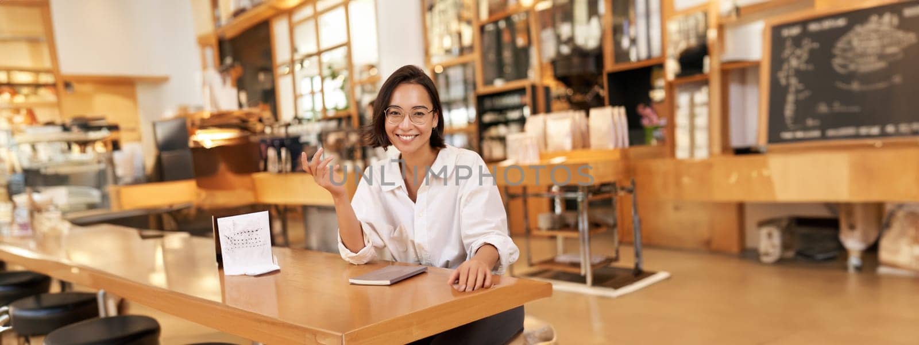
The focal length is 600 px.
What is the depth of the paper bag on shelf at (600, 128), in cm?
393.4
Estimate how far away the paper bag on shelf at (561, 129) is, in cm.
410.9
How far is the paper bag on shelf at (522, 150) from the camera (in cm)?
407.4
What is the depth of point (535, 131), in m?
4.238
